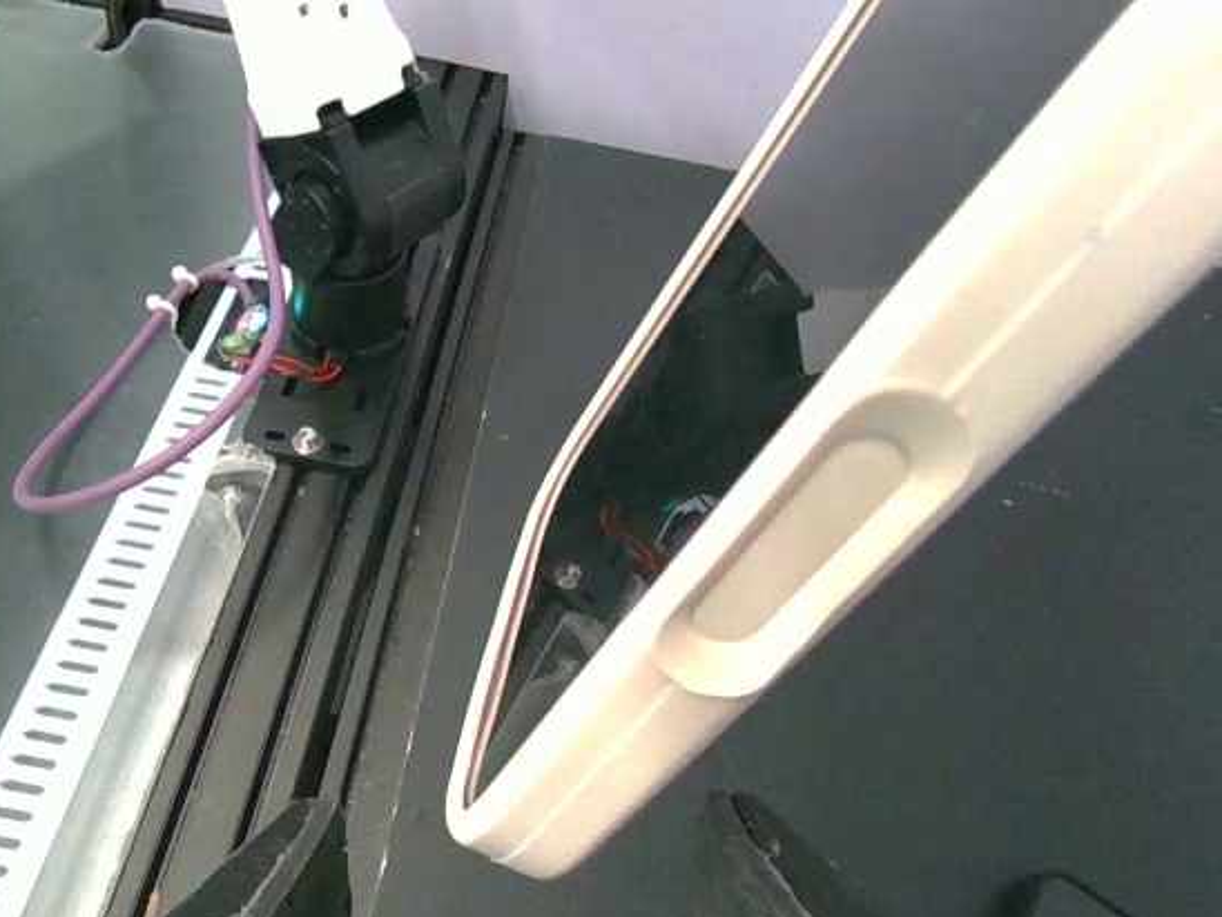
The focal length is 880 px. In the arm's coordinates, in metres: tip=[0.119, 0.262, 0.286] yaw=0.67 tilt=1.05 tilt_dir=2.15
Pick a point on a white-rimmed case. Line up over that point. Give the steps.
White-rimmed case: at (1091, 228)
Going straight down, the gripper lands at: (524, 842)
Offset right in the picture ~ 0.018 m
Offset up in the picture ~ 0.014 m
Picture right, in the arm's axes = (cos(yaw), sin(yaw)) = (cos(0.67), sin(0.67)) = (0.784, 0.621)
Picture up, in the arm's axes = (-sin(yaw), cos(yaw)) = (-0.621, 0.784)
Move = offset right * picture right + offset up * picture up = 0.018 * (0.784, 0.621) + 0.014 * (-0.621, 0.784) = (0.005, 0.022) m
New position = tip + move = (0.119, 0.262) + (0.005, 0.022) = (0.124, 0.284) m
Length of the move = sqrt(0.005**2 + 0.022**2) = 0.023 m
Lined up already (within 0.02 m)? 0.023 >= 0.02, so no
